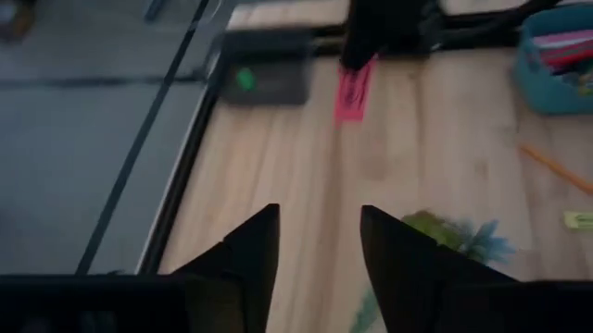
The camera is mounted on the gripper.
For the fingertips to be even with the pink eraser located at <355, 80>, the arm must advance 11 cm.
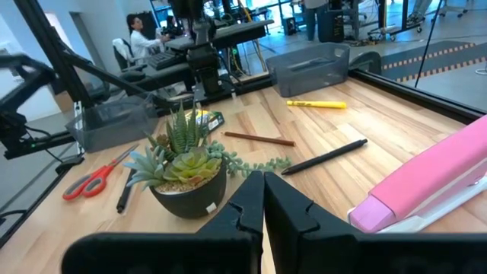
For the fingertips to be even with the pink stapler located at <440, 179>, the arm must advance 9 cm.
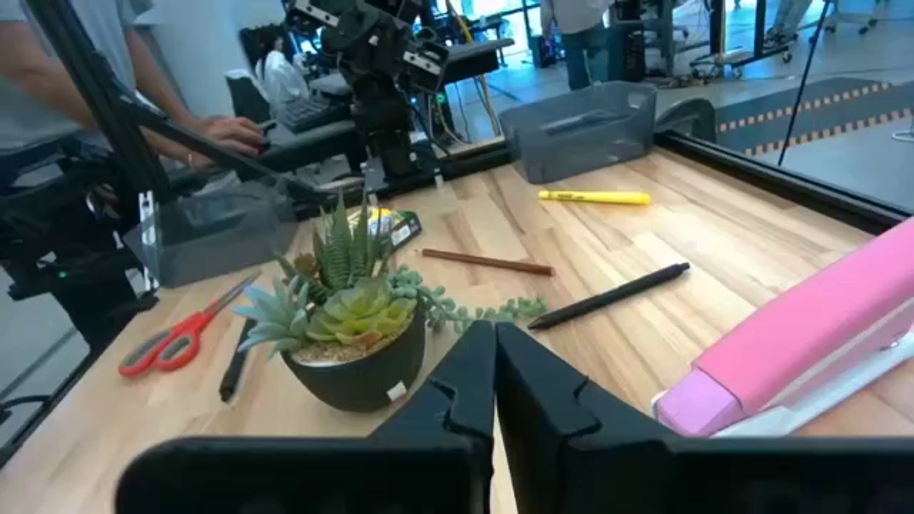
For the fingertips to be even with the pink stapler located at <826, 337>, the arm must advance 9 cm.
